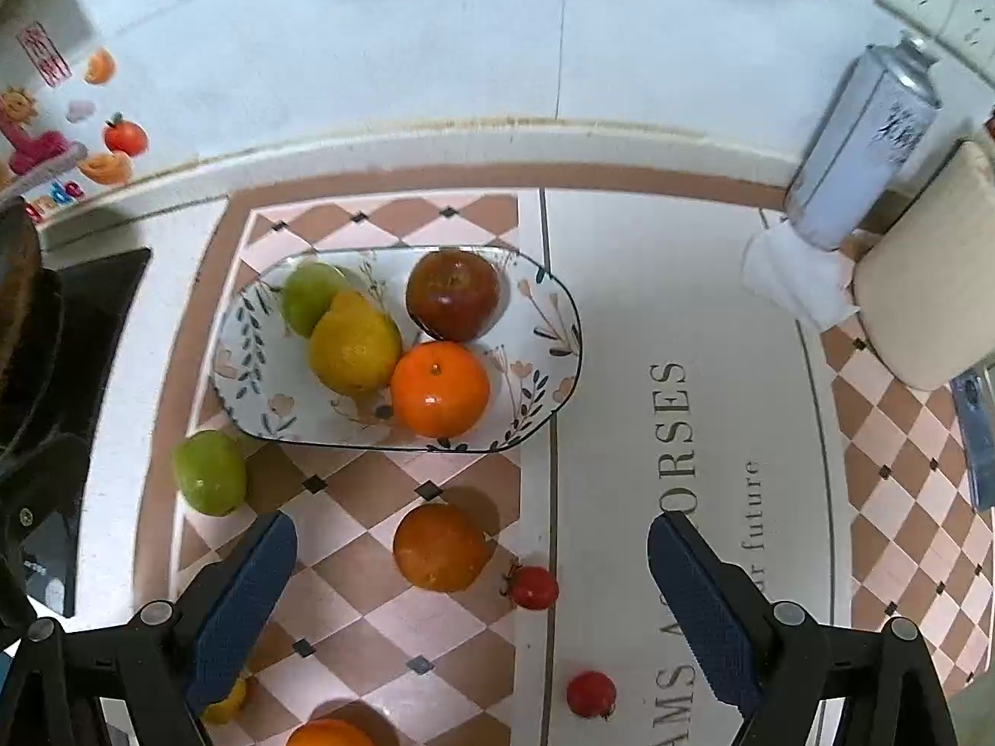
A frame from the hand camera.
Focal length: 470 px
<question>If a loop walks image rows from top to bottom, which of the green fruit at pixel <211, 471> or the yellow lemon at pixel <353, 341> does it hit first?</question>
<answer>The yellow lemon</answer>
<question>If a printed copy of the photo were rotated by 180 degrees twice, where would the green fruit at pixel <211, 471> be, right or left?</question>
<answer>Left</answer>
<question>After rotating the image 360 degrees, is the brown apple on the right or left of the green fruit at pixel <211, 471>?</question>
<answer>Right</answer>
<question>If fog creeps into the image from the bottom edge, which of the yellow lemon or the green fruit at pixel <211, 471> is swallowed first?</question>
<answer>The green fruit</answer>
